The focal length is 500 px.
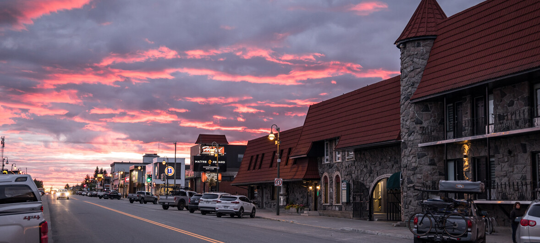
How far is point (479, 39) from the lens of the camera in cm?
2361

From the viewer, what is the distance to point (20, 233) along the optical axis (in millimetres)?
8961

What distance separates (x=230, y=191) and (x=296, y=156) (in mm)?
35524

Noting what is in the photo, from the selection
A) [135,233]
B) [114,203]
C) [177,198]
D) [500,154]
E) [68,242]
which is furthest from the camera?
[114,203]

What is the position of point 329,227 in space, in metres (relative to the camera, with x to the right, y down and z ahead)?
(3.06, 5.48, 25.72)

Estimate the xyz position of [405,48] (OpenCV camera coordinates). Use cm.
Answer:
(735, -396, 2714)

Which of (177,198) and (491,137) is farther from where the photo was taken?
(177,198)

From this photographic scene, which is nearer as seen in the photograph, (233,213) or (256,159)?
(233,213)

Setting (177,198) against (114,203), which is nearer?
(177,198)

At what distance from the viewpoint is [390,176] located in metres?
29.5

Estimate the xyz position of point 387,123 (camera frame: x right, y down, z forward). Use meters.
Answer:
(7.02, 0.10, 29.77)

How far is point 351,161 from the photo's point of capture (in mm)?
34719

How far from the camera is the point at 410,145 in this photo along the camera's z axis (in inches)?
1053

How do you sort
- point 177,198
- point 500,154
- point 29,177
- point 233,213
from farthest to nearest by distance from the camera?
point 177,198 → point 233,213 → point 500,154 → point 29,177

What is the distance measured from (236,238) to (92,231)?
238 inches

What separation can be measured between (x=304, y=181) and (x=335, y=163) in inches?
197

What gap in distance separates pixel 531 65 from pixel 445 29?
23.8 ft

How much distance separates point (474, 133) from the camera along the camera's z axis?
77.5ft

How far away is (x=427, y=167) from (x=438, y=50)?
614 cm

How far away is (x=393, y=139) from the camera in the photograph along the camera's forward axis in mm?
27969

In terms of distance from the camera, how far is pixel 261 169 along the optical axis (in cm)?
5006

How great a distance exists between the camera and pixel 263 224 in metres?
27.6

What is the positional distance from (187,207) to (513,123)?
94.8ft
